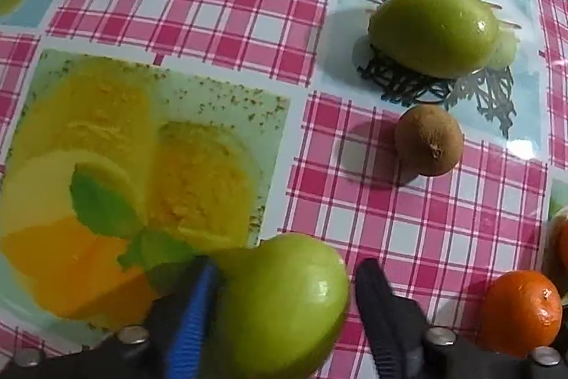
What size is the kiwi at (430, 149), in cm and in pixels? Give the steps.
True span ≈ 2.6 cm
Edge pixels: (421, 104), (436, 177)
Span in the image = √((436 − 421)² + (177 − 104)²) = 75 px
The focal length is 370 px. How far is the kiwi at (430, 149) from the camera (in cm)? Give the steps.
Depth = focal length × true span / span in the image = 370 × 2.6 / 75 = 12.8 cm
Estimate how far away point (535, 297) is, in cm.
10.6
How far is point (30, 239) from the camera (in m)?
0.12
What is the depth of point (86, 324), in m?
0.12
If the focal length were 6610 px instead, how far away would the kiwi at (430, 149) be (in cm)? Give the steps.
Depth = focal length × true span / span in the image = 6610 × 2.6 / 75 = 229.1 cm
